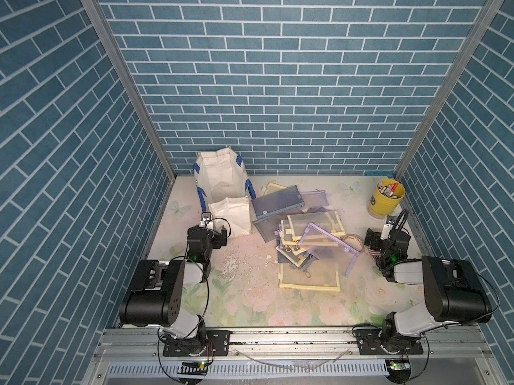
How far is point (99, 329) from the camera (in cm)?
75.5
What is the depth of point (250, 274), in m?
0.900
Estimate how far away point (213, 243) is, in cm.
84.7
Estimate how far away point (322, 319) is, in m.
0.804
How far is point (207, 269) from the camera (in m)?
0.720
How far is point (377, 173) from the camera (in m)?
1.272
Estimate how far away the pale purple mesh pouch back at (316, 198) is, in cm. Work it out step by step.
Real size ≈ 13.2 cm
Edge pixels: (302, 199), (329, 197)
Size in pixels = √((329 - 302)² + (199 - 197)²) = 27 px
Focal length ≈ 240 px
Depth = focal length · real size / size in pixels = 240 · 13.2 / 27 = 117.3 cm
